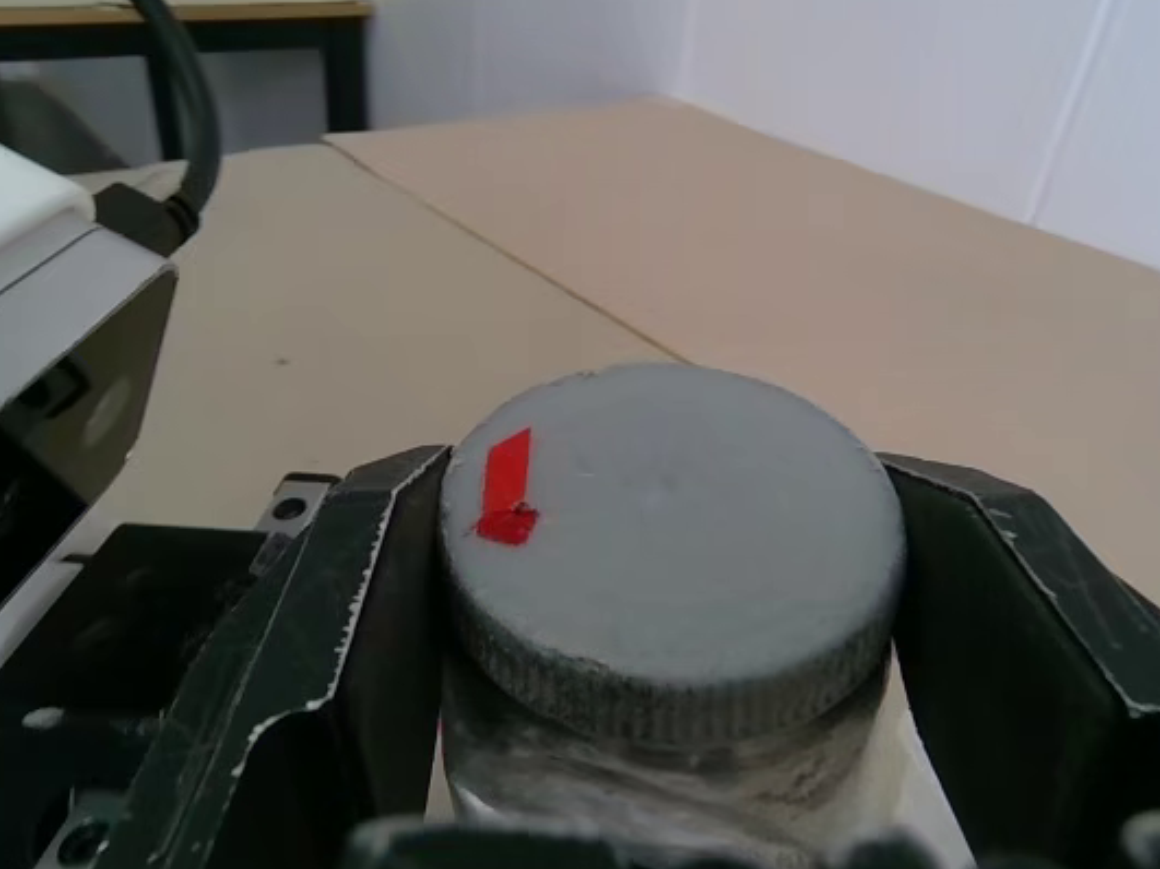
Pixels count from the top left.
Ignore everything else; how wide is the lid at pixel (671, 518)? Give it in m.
Maybe 0.043 metres.
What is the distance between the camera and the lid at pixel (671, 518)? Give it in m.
0.083 metres from the camera.
